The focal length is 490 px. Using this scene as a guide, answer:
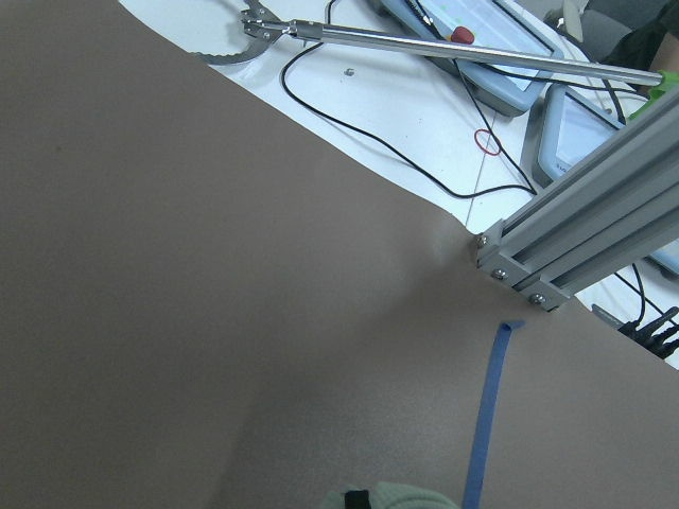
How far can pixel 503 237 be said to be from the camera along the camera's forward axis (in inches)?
12.91

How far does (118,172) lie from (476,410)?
24.0cm

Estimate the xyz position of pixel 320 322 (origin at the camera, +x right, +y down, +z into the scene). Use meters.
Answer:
(-0.011, 0.036, 0.271)

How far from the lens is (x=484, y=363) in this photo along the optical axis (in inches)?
12.02

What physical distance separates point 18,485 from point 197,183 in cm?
16.6

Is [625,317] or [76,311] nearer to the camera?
[76,311]

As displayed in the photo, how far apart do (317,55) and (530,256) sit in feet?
1.187

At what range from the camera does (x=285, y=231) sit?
29.2 cm

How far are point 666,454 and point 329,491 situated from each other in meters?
0.251

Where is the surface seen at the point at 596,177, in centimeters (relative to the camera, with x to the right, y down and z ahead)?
(13.9, -4.3, 26.7)

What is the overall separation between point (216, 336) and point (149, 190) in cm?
9.0

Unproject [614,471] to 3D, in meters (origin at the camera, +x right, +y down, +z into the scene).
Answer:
(0.172, 0.134, 0.307)

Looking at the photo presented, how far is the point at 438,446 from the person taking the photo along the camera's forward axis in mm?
265

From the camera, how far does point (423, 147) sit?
56.2 cm

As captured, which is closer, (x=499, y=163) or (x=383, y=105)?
(x=383, y=105)

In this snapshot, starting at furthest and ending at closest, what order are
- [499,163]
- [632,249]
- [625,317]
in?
[499,163], [625,317], [632,249]

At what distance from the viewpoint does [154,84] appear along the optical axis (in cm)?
30.4

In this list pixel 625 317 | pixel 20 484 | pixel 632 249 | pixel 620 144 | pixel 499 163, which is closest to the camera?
pixel 20 484

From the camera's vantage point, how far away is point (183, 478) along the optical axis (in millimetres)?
207

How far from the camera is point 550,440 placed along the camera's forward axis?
0.298 m

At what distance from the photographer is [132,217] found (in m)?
0.255

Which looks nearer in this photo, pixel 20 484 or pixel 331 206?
pixel 20 484

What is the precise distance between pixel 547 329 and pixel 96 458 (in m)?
0.285
